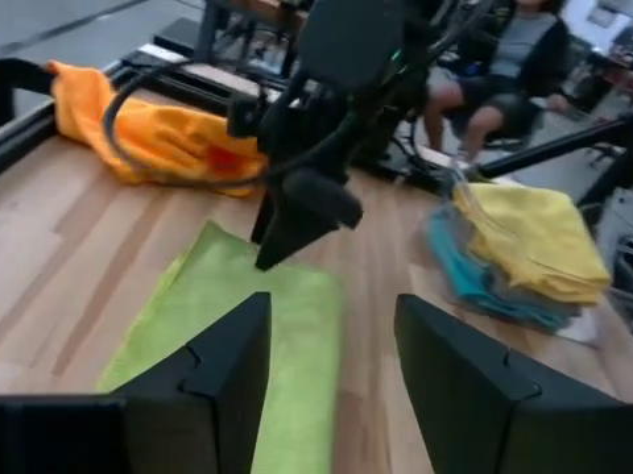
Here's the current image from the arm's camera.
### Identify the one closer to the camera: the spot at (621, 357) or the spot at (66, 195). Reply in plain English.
For the spot at (621, 357) versus the spot at (66, 195), closer to the camera is the spot at (66, 195).

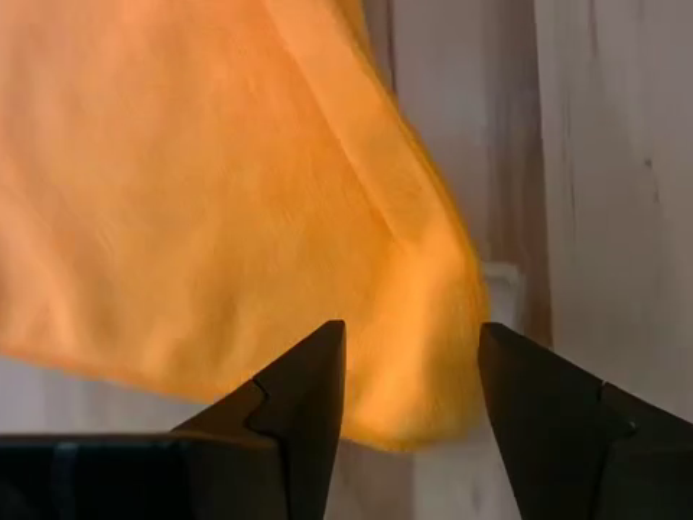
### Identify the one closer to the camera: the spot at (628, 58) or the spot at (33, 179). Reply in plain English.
For the spot at (628, 58) versus the spot at (33, 179), closer to the camera is the spot at (628, 58).

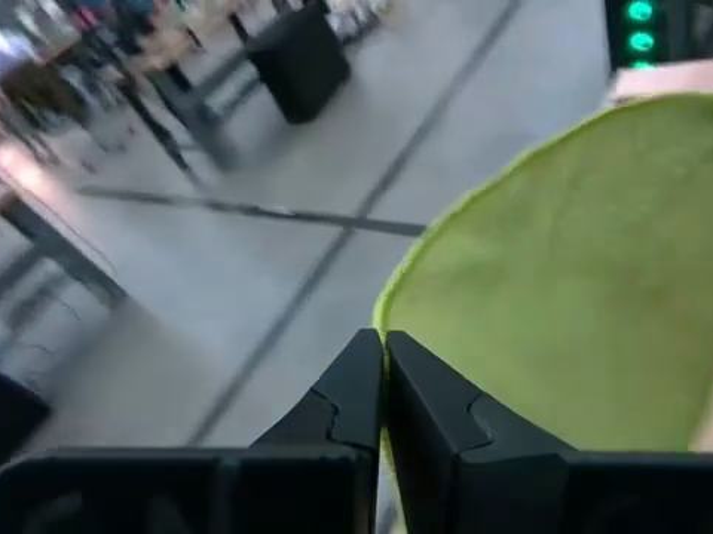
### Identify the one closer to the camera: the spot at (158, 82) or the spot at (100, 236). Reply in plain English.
For the spot at (158, 82) versus the spot at (100, 236), closer to the camera is the spot at (158, 82).

